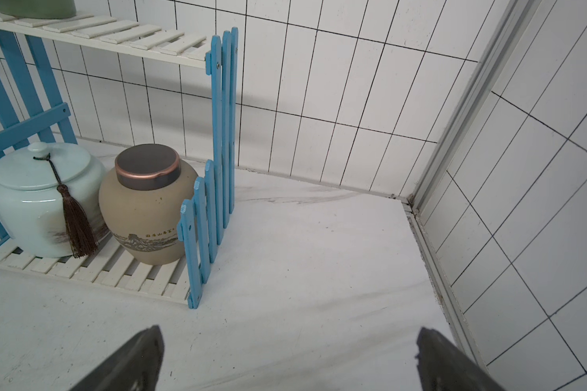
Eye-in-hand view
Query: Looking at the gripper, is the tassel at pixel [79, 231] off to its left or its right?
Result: I'm going with left.
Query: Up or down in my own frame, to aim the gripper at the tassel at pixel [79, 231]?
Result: In the gripper's frame, pointing straight at the tassel at pixel [79, 231] requires the gripper to move down.
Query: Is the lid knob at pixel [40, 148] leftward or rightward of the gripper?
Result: Should be left.
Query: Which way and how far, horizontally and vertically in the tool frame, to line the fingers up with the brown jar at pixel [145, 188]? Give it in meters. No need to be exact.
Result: Move the gripper 0.17 m to the left and 0.05 m down.
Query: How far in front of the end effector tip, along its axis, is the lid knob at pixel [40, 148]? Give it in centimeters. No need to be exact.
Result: Looks like 25 cm.
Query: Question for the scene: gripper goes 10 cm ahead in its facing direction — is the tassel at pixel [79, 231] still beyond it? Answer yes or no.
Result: yes
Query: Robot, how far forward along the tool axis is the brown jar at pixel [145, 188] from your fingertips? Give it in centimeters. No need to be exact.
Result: 21 cm ahead.
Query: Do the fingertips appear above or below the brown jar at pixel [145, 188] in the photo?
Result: In the photo, the fingertips are below the brown jar at pixel [145, 188].
